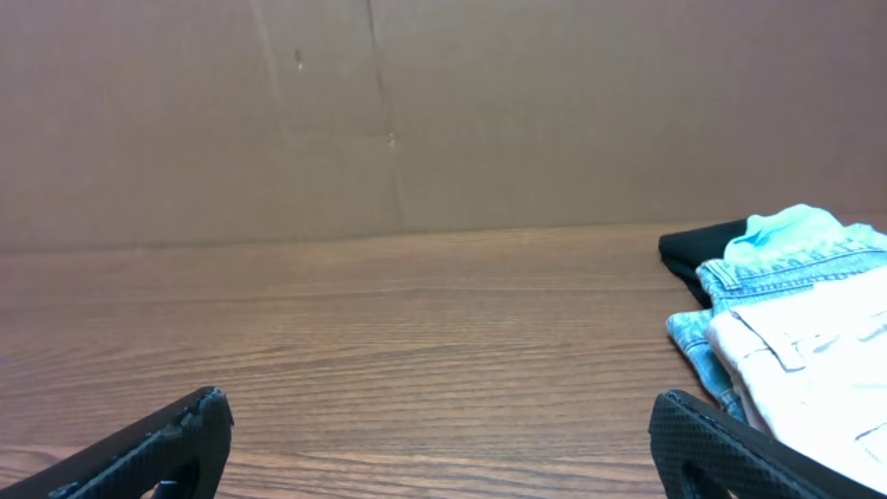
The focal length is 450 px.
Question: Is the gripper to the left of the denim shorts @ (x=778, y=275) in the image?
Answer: yes

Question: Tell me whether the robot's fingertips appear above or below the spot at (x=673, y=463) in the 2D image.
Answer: above

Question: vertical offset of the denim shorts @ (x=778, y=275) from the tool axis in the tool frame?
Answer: down by 100 mm

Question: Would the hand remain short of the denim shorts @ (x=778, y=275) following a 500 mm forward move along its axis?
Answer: no

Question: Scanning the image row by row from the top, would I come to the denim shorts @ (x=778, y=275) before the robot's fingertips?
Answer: yes

